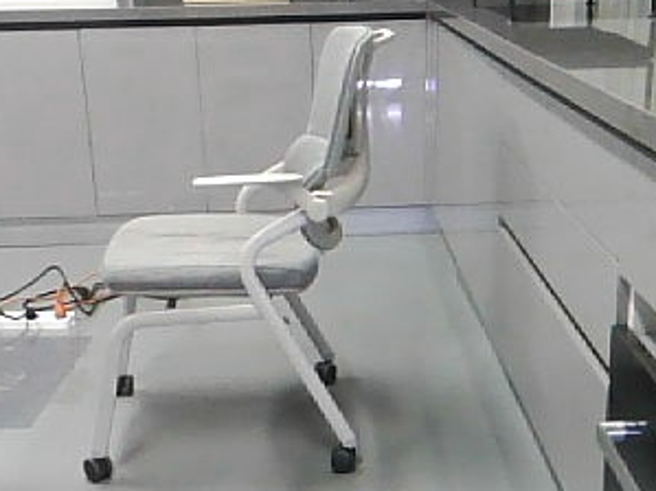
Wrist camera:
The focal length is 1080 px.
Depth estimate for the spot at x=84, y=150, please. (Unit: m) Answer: About 3.989 m.
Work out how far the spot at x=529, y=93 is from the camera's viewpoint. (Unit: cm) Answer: About 197.5 cm.
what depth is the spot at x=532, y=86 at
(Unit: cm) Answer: About 194.6 cm.
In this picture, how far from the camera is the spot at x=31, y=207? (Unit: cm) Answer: About 405.0 cm.
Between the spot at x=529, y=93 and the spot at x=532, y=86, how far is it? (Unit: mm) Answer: About 30 mm.
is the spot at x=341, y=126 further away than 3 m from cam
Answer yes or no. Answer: No.
